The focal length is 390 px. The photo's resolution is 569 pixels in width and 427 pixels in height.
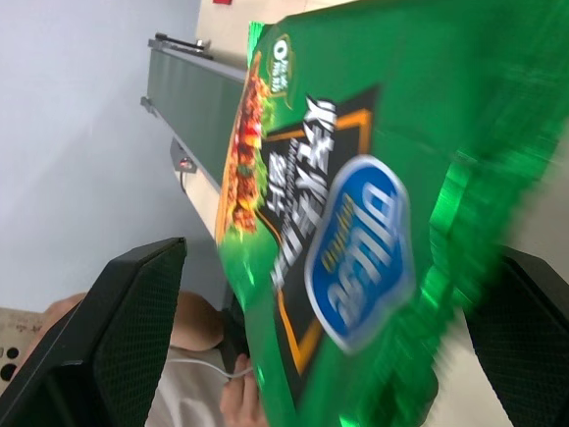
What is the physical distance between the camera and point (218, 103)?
1.083 ft

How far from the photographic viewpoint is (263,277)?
6.44 inches

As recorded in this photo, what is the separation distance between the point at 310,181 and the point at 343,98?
2.9 centimetres

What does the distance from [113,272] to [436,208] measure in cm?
6.3

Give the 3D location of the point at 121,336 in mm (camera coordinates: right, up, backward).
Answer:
(-28, -21, -65)

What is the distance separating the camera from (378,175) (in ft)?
0.303

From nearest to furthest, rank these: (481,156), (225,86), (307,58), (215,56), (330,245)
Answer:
(481,156) → (330,245) → (307,58) → (225,86) → (215,56)

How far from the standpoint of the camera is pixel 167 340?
0.089m

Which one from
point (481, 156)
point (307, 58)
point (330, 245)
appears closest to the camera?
point (481, 156)

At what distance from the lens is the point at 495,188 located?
0.068m

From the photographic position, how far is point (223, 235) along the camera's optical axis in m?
0.212

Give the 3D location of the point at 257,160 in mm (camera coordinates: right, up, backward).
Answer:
(-12, 24, -178)

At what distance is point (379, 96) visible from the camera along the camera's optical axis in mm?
96

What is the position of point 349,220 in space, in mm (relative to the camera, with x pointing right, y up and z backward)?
(17, -2, -102)

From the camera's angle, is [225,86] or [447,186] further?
[225,86]

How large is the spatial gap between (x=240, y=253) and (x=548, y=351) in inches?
5.61

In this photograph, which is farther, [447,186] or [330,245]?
[330,245]

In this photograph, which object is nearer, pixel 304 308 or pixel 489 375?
pixel 489 375

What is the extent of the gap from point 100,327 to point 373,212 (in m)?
0.064

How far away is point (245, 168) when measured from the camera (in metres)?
0.191

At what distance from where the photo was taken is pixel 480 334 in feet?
0.260
